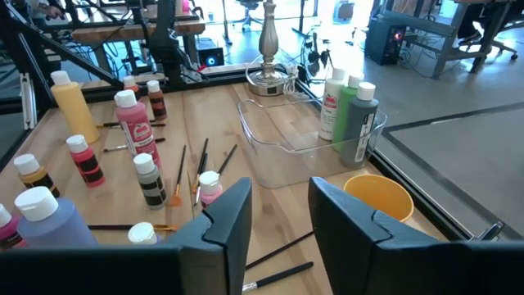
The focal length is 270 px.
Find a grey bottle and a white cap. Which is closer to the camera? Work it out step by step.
Grey bottle: pixel (364, 103), depth ≈ 45.1 cm
White cap: pixel (35, 201), depth ≈ 24.7 cm
Depths: 24.7 < 45.1
Answer: white cap
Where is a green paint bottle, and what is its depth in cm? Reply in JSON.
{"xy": [348, 93], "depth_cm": 48.6}
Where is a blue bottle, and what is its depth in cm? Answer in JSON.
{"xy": [51, 224], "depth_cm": 25.7}
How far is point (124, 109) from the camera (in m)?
0.447
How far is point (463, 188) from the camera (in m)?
1.632
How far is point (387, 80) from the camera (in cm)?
301.1
